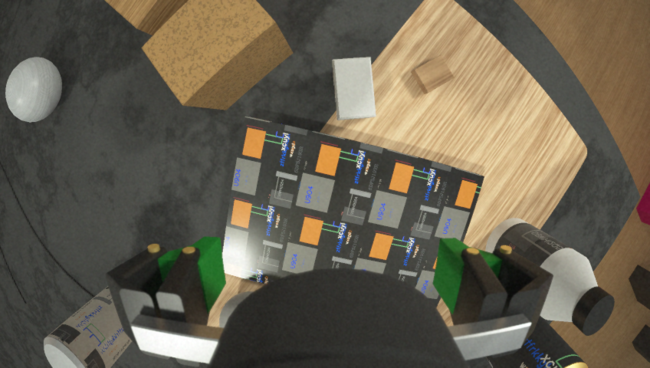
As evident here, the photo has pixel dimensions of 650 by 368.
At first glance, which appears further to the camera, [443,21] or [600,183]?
[600,183]

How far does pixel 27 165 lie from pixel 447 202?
1.527 ft

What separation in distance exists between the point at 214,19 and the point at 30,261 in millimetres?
426

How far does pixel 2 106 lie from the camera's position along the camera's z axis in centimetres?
23.1

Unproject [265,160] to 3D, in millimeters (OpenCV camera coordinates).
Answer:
(-45, -18, 227)

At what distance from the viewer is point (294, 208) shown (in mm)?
233

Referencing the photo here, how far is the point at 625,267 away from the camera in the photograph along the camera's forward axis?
101.9cm

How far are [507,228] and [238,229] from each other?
229 mm

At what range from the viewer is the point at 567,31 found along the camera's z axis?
82.7 centimetres

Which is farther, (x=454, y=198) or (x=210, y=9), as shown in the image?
(x=454, y=198)

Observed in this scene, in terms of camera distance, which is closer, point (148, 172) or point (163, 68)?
point (163, 68)

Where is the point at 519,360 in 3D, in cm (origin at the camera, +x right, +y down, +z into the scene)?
(17.1, 15.5, 19.7)

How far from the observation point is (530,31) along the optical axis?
0.21 metres

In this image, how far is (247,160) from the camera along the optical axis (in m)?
0.23

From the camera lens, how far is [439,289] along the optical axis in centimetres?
11.5

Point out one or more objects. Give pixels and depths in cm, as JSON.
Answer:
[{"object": "block", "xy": [353, 88], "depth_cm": 18.9}, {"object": "ball", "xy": [34, 89], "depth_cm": 17.8}, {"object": "book", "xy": [340, 207], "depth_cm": 23.2}, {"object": "bottle", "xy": [568, 271], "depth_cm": 14.9}, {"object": "box", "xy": [216, 50], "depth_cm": 14.9}, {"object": "can", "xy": [88, 336], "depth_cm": 15.7}]

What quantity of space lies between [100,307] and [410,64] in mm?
321

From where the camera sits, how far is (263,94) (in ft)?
0.75
